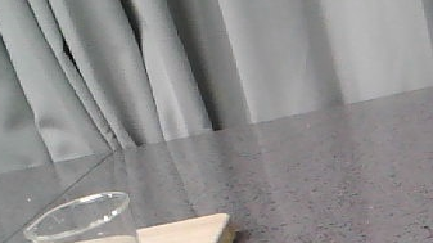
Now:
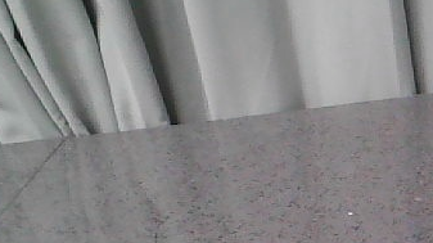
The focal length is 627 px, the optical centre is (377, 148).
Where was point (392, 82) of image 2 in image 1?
[430, 71]
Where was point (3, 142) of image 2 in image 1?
[55, 160]
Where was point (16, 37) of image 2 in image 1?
[65, 52]
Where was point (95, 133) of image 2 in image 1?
[141, 144]
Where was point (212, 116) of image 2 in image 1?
[253, 119]
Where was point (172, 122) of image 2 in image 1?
[215, 128]
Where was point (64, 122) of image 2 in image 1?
[112, 135]
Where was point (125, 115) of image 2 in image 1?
[169, 125]
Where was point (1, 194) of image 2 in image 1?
[48, 194]
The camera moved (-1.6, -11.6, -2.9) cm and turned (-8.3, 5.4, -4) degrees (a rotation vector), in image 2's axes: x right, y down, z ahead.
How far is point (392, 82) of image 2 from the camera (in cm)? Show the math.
In image 1: (430, 71)
Lens distortion: small
Without the rotation = (430, 71) rotated by (8.3, -5.4, 4) degrees = (380, -21)
Disparity in y = -21 - 82 = -103 px
Pixels from centre = -21 - 148 = -169 px
Depth = (focal length * move down - pixels from centre * move ahead) / disparity = (627 * (-11.6) - (-169) * (-2.9)) / (-103) = (-7273.2 - 490.1) / (-103) = -7763.3 / (-103) = 75.4 cm
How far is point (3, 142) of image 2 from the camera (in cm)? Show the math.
In image 1: (55, 160)
Lens distortion: small
Without the rotation = (55, 160) rotated by (8.3, -5.4, 4) degrees = (-25, 41)
Disparity in y = 41 - 142 = -101 px
Pixels from centre = 41 - 148 = -107 px
Depth = (focal length * move down - pixels from centre * move ahead) / disparity = (627 * (-11.6) - (-107) * (-2.9)) / (-101) = (-7273.2 - 310.3) / (-101) = -7583.5 / (-101) = 75.1 cm
